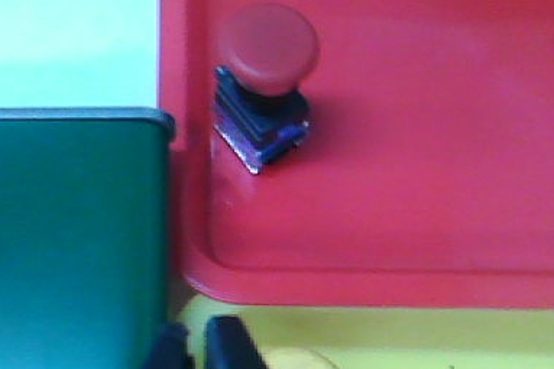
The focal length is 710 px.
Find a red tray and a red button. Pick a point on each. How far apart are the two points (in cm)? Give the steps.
Red tray: at (478, 168), depth: about 33.6 cm
Red button: at (268, 45), depth: about 27.1 cm
Offset across the image: about 11.4 cm
Depth offset = 33.6 - 27.1 = 6.5 cm
Distance = sqrt(offset across the image^2 + depth offset^2) = sqrt(11.4^2 + 6.5^2) = 13.1 cm
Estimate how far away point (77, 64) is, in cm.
36.1
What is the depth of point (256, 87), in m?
0.272
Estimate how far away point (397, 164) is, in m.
0.337
